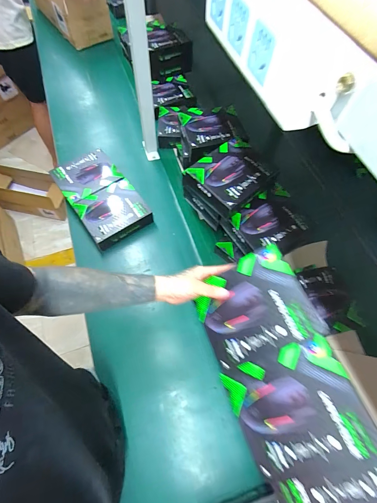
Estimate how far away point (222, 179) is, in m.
0.605
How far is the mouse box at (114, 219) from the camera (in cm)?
75.9
